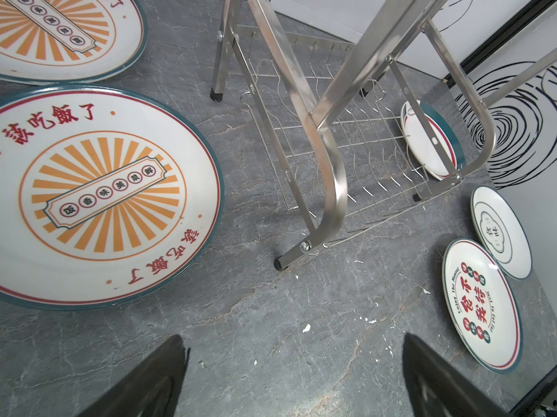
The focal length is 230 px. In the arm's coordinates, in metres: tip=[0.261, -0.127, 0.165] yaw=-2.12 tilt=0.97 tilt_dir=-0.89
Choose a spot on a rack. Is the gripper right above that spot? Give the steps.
Rack: pixel (327, 188)
Where the gripper would land: (220, 335)
Gap right in the picture ≈ 0.036 m
Gap up in the picture ≈ 0.087 m
Picture right, in the arm's axes = (cos(yaw), sin(yaw)) = (cos(-2.12), sin(-2.12)) = (-0.522, -0.853)
Picture up, in the arm's axes = (-sin(yaw), cos(yaw)) = (0.853, -0.522)
Move = gap right * picture right + gap up * picture up = 0.036 * (-0.522, -0.853) + 0.087 * (0.853, -0.522) = (0.055, -0.076) m
Target = tip + move = (0.261, -0.127) + (0.055, -0.076) = (0.316, -0.203) m
Length of the move = sqrt(0.055^2 + (-0.076)^2) = 0.094 m
Lined up (within 0.02 m)? 0.094 >= 0.02, so no
